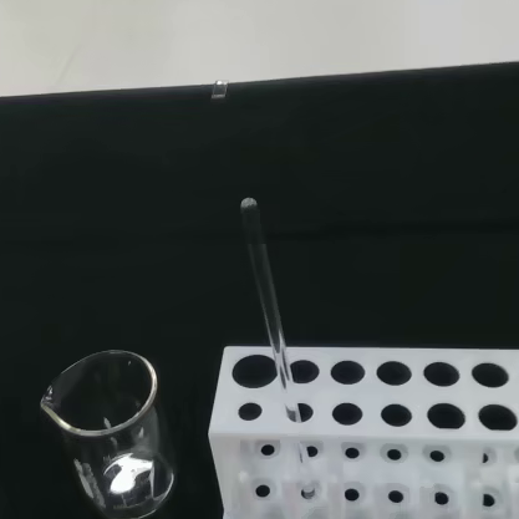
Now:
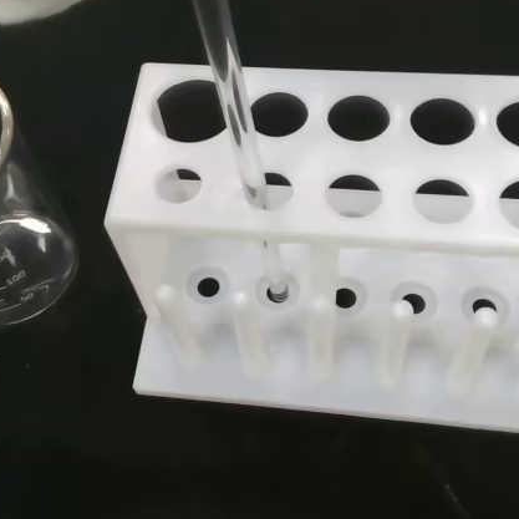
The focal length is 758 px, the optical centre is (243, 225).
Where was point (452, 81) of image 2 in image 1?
[398, 352]
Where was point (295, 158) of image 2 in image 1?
[314, 394]
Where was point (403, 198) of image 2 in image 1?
[374, 413]
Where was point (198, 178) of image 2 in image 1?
[260, 408]
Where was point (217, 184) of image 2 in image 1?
[270, 410]
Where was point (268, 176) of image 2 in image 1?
[299, 405]
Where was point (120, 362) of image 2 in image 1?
out of view
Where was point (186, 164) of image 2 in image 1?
[253, 400]
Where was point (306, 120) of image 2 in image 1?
[319, 374]
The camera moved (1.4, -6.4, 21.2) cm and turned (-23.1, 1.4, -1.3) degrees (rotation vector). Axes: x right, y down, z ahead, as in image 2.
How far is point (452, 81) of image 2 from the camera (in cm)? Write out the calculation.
In image 1: (398, 352)
Lens distortion: small
Without the rotation = (398, 352) rotated by (23.1, -1.4, 1.3) degrees = (381, 45)
Disparity in x = 381 - 452 = -71 px
Pixels from centre = 381 - 243 = 138 px
Depth = (focal length · move right - pixels from centre · move ahead) / disparity = (758 · 1.4 - 138 · 21.2) / (-71) = (1061.2 - 2925.6) / (-71) = -1864.4 / (-71) = 26.3 cm
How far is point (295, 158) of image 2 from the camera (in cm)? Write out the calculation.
In image 1: (314, 394)
Lens distortion: small
Without the rotation = (314, 394) rotated by (23.1, -1.4, 1.3) degrees = (294, 85)
Disparity in y = 85 - 158 = -73 px
Pixels from centre = 85 - 225 = -140 px
Depth = (focal length · move down - pixels from centre · move ahead) / disparity = (758 · (-6.4) - (-140) · 21.2) / (-73) = (-4851.2 - (-2968)) / (-73) = -1883.2 / (-73) = 25.8 cm
